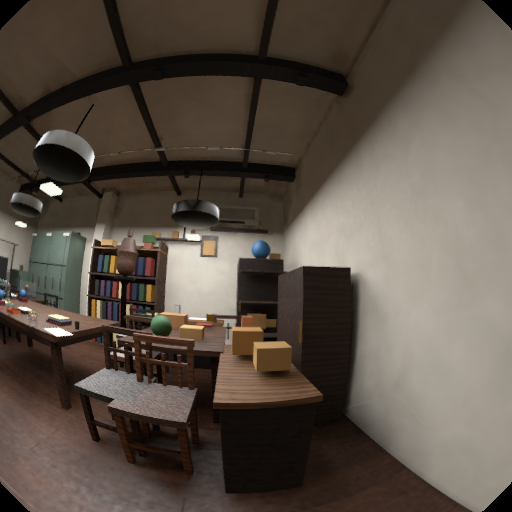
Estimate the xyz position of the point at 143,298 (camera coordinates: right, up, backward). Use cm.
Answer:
(-200.5, -75.8, -324.4)

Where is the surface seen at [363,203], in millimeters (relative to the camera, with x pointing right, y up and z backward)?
(932, 455, -1579)

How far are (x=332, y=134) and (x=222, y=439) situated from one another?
2.90 m

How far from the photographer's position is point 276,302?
287.9 cm

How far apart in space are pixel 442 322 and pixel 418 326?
188 mm

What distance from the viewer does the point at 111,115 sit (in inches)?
74.19

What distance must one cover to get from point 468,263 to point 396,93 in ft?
4.20

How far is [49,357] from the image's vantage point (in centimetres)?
165.1

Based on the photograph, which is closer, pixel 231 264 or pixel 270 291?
pixel 270 291

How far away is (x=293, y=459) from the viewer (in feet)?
2.26

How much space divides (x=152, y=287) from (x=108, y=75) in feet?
10.87

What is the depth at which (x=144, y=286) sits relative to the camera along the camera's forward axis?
3.30 meters

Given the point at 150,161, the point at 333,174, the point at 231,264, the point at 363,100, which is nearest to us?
the point at 363,100

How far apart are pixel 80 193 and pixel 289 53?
5534 millimetres

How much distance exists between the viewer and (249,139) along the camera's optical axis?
2589 mm

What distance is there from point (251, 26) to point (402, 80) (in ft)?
4.53

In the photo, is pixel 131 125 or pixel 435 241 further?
pixel 131 125

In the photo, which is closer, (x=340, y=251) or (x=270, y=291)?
(x=340, y=251)

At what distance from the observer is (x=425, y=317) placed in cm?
87.0

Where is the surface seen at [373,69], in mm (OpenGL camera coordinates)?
(1045, 1658, -1072)

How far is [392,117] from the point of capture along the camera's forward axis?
41.39 inches

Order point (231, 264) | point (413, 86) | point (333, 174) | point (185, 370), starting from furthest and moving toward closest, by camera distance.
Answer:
point (231, 264) → point (185, 370) → point (333, 174) → point (413, 86)

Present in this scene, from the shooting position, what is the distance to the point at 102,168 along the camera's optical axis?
2974 mm
